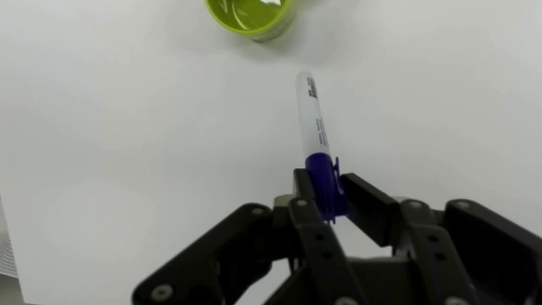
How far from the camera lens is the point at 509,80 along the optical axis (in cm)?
36.0

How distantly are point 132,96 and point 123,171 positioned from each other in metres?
0.114

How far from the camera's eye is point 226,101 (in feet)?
1.350

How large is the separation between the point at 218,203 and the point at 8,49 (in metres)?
0.363

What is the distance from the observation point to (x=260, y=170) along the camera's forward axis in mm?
429

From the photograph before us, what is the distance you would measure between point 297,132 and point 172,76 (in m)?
0.182

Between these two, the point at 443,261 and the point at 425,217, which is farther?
the point at 425,217

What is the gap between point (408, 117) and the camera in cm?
38.6

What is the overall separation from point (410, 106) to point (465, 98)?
0.063 m

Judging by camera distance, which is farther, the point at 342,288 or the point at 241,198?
the point at 241,198

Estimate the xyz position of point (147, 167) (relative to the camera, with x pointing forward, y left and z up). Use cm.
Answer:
(45.4, 18.2, -2.0)

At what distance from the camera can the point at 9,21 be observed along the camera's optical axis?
0.422 m

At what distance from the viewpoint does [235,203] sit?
44.9 cm

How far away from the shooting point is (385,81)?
0.379 metres

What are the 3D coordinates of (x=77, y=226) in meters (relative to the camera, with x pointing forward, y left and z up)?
(0.498, 0.313, -0.116)

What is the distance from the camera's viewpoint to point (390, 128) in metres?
0.392

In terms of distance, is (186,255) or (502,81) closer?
(186,255)
